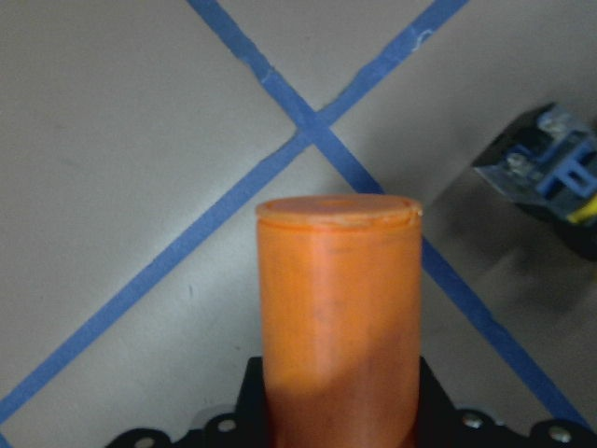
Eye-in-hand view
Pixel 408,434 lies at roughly 0.121 m from the camera.
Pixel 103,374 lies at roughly 0.222 m from the camera.
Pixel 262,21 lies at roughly 0.194 m from the camera.
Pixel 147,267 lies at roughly 0.213 m from the camera.
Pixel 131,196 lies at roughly 0.210 m from the camera.
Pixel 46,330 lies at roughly 0.223 m from the camera.
